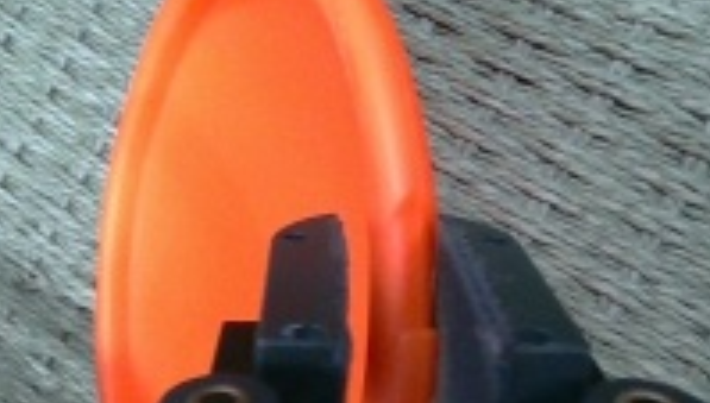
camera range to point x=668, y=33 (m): 0.203
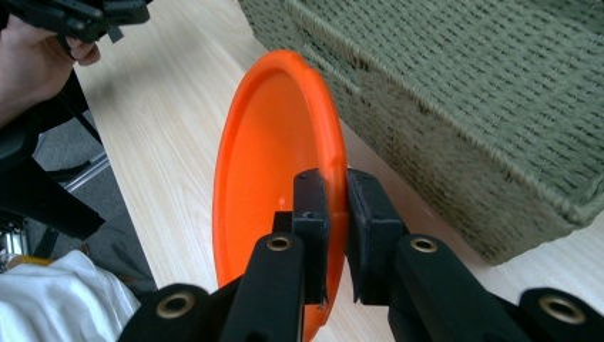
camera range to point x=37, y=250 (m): 1.183
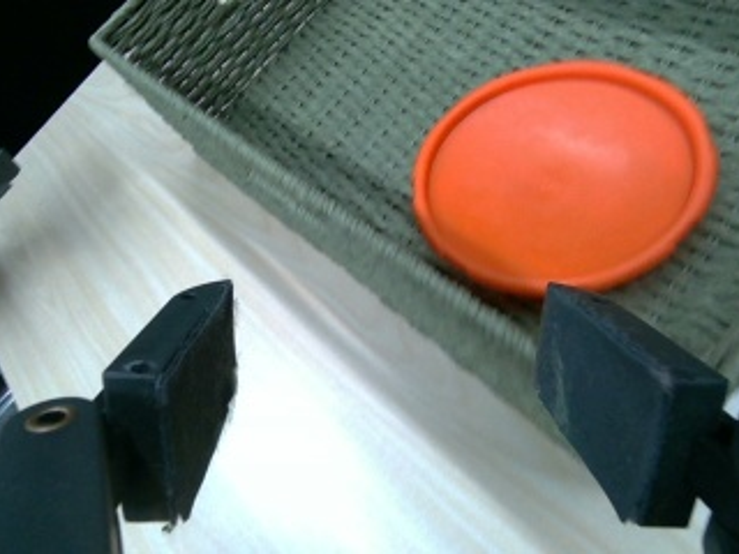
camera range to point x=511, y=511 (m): 0.240
